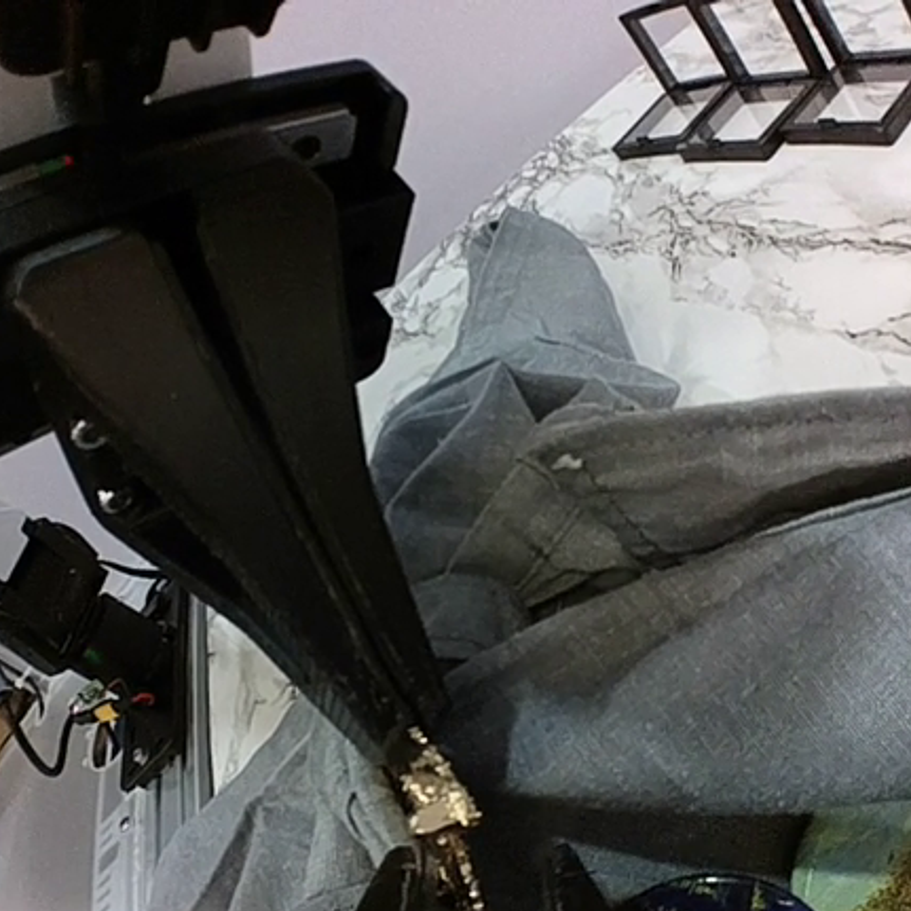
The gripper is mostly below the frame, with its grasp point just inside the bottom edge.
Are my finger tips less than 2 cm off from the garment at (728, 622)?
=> No.
